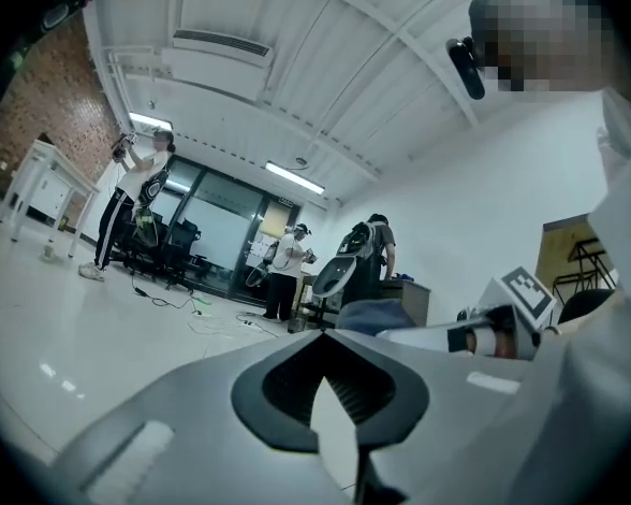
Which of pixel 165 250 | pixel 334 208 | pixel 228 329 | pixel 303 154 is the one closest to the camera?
pixel 228 329

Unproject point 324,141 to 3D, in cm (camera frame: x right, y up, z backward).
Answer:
(14.5, 180.2, -231.9)

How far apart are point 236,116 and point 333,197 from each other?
268.6cm

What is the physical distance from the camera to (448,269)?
134.6cm

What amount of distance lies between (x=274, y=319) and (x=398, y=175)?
3.037m

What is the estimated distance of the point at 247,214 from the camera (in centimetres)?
347.9

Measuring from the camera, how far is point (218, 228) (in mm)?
3145

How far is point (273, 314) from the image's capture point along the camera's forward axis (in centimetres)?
218.0

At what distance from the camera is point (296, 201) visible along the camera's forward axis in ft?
12.921

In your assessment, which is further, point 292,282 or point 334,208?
point 334,208

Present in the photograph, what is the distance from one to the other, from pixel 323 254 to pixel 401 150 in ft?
8.618

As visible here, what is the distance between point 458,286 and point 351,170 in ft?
8.819

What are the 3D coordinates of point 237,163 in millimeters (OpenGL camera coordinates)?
(-1770, 2016, -3215)

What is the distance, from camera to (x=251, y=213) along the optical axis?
3526 millimetres

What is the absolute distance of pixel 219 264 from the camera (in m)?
3.033

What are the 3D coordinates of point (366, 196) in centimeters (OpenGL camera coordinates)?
(101.8, 113.1, -306.0)

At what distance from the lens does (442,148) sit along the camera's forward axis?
5.621 ft

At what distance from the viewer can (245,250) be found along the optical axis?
330.7 cm

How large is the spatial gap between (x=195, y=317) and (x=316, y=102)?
2.976 metres

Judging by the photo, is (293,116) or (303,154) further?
(303,154)

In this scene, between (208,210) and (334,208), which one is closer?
(208,210)

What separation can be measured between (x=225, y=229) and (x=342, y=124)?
2.993m

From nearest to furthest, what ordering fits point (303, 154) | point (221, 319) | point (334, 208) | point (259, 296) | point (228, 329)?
point (228, 329) → point (221, 319) → point (303, 154) → point (259, 296) → point (334, 208)
